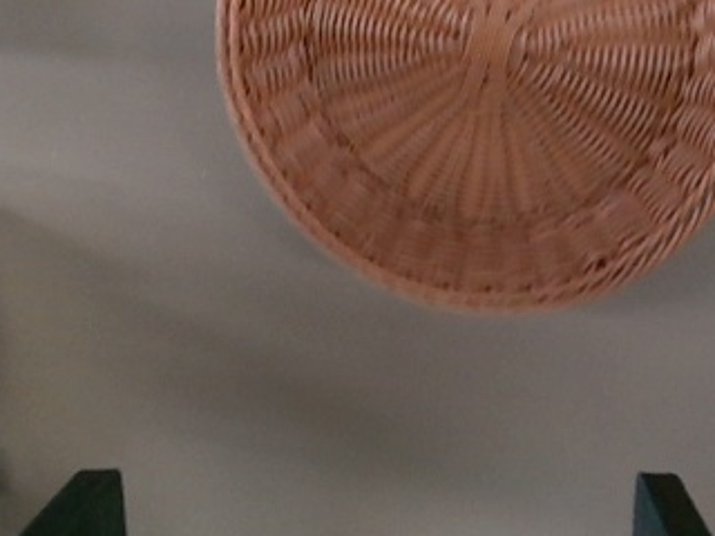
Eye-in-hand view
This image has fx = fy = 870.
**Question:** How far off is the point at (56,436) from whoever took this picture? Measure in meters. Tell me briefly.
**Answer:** 0.683 m from the camera.

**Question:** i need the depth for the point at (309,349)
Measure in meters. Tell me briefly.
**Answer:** The camera is 0.598 m from the point at (309,349).

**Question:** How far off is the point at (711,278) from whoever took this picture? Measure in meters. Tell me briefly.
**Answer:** Looks like 0.505 m.

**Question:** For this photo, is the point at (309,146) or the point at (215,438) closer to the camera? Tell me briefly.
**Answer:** I'd say the point at (309,146).

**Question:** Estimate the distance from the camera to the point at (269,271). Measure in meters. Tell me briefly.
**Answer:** Looks like 0.583 m.

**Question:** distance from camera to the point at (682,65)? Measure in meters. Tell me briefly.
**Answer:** Roughly 0.451 m.

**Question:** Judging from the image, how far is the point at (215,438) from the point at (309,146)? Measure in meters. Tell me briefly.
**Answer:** Roughly 0.248 m in a straight line.

